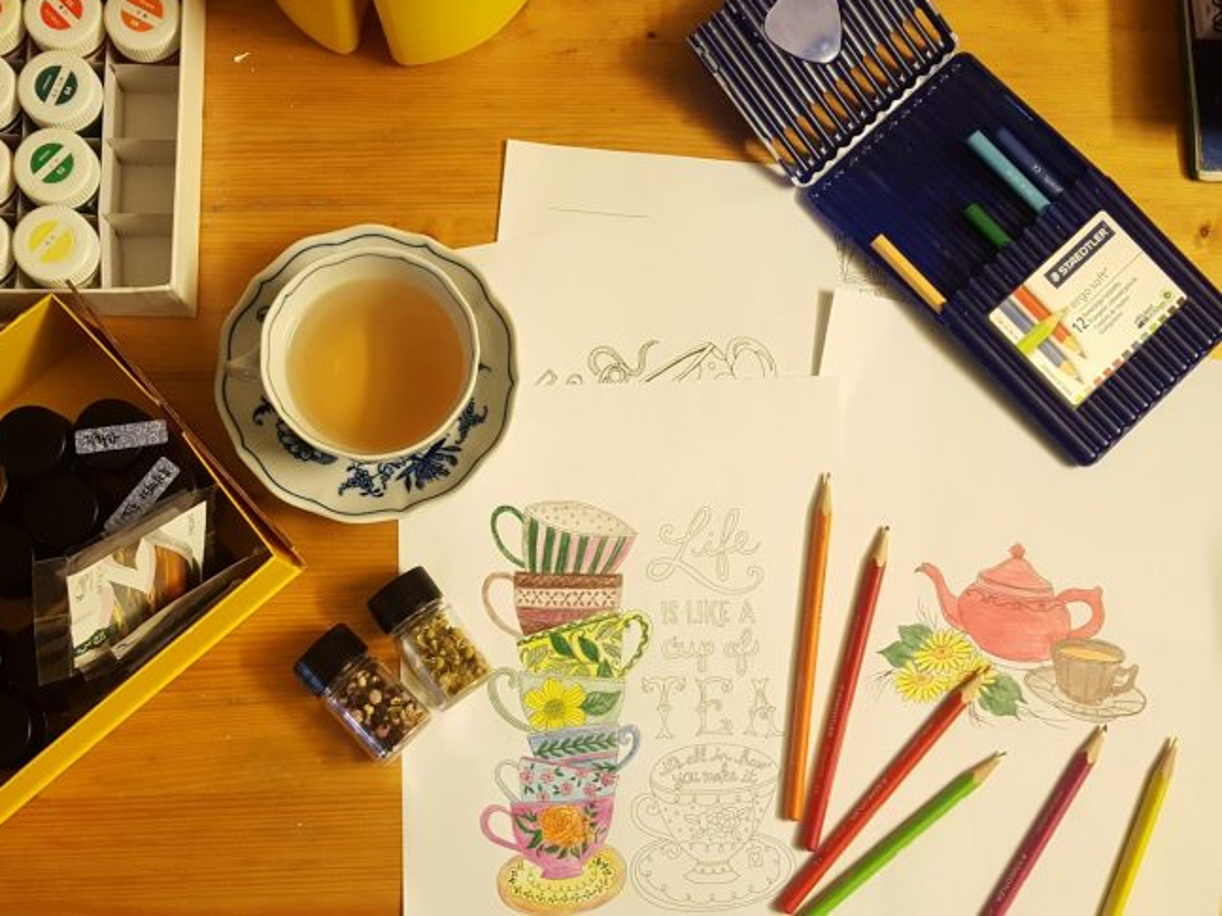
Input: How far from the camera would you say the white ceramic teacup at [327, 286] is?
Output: 84.1 centimetres
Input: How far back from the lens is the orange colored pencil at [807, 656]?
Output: 86.4 centimetres
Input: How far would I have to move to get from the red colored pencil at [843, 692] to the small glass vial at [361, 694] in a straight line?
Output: 24.0 centimetres
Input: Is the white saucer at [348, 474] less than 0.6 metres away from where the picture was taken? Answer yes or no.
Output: No
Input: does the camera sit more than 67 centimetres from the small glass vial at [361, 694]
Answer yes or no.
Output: Yes
